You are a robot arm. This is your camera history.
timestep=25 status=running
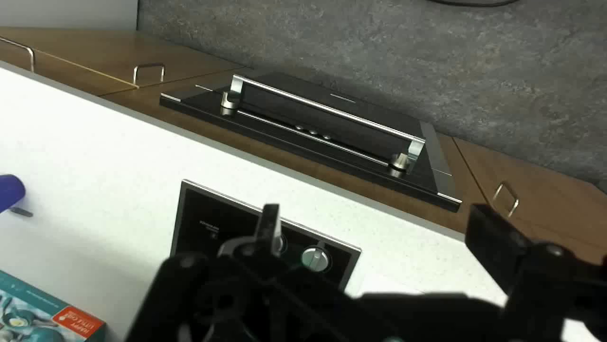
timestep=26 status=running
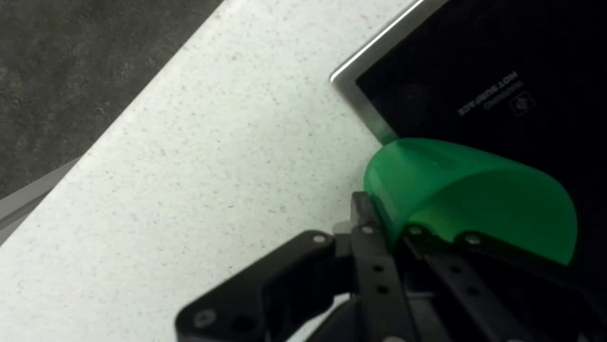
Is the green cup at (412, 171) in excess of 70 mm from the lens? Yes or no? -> yes
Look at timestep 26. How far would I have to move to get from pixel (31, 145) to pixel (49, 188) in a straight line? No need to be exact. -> 565 mm
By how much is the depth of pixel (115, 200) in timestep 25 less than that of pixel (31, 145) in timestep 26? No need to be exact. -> 655 mm
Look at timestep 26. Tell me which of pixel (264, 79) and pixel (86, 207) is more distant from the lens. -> pixel (86, 207)
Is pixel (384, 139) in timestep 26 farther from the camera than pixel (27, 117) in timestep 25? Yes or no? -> no
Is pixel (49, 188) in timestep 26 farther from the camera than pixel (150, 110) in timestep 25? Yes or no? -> yes
